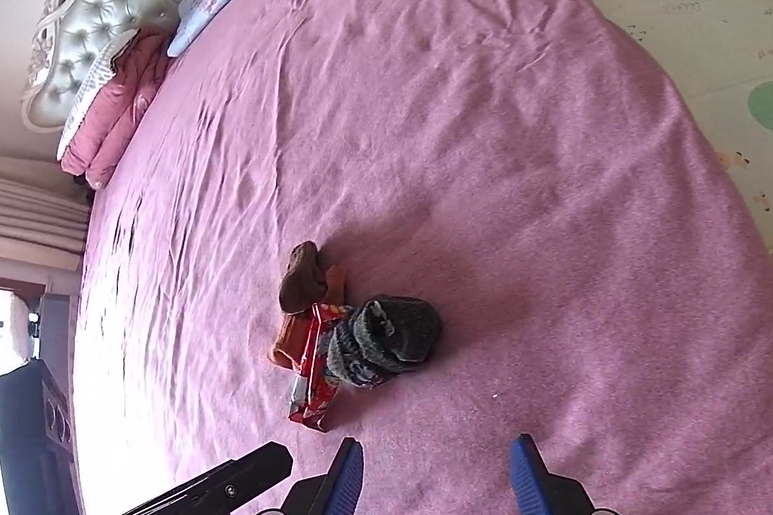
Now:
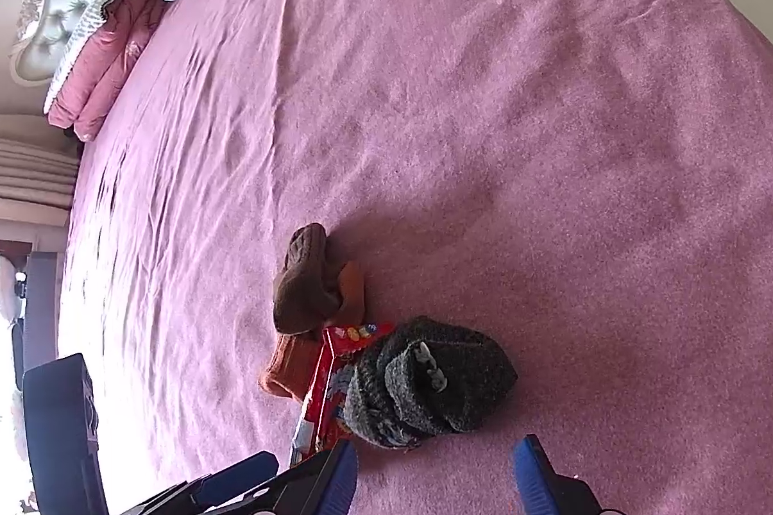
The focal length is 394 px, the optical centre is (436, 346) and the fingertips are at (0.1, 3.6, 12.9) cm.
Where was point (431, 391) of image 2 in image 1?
[384, 336]
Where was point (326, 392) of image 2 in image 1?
[315, 351]
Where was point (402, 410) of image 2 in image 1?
[364, 349]
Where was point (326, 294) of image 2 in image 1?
[316, 284]
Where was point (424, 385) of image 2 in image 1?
[379, 332]
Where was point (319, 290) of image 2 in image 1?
[310, 281]
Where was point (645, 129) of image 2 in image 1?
[533, 146]
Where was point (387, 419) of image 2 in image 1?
[355, 360]
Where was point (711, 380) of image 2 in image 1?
[588, 311]
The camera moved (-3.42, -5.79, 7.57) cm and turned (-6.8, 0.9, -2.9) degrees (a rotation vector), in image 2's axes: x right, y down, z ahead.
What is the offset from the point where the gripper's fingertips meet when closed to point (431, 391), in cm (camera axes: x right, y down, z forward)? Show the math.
In image 1: (384, 336)
Lens distortion: small
Without the rotation = (384, 336) rotated by (6.8, -0.9, 2.9) degrees = (379, 286)
Disparity in y = 286 - 391 = -105 px
Pixels from centre = 286 - 346 = -60 px
Depth = (focal length * move down - pixels from centre * move ahead) / disparity = (394 * (-5.79) - (-60) * 7.57) / (-105) = (-2281.26 - (-454.2)) / (-105) = -1827.06 / (-105) = 17.4 cm
Right of the camera = (x - centre x) * depth / focal length = (431 - 436) * 17.4 / 394 = -0.2 cm
Down from the camera = (y - centre y) * depth / focal length = (391 - 346) * 17.4 / 394 = 2.0 cm
From the fingertips = (right, down, depth) - fingertips = (-0.2, 2.0, 17.4) - (0.1, 3.6, 12.9) = (-0.3, -1.6, 4.5) cm
Between the fingers? no
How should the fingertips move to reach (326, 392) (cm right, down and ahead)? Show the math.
In image 1: (315, 351)
Lens distortion: small
Without the rotation = (315, 351) rotated by (6.8, -0.9, 2.9) degrees = (308, 298)
Disparity in y = 298 - 392 = -94 px
Pixels from centre = 298 - 346 = -48 px
Depth = (focal length * move down - pixels from centre * move ahead) / disparity = (394 * (-5.79) - (-48) * 7.57) / (-94) = (-2281.26 - (-363.36)) / (-94) = -1917.9 / (-94) = 20.4 cm
Right of the camera: about -5.9 cm
Down from the camera: about 2.5 cm
From the fingertips = (right, down, depth) - fingertips = (-5.9, 2.5, 20.4) - (0.1, 3.6, 12.9) = (-6.0, -1.1, 7.5) cm
Between the fingers? no
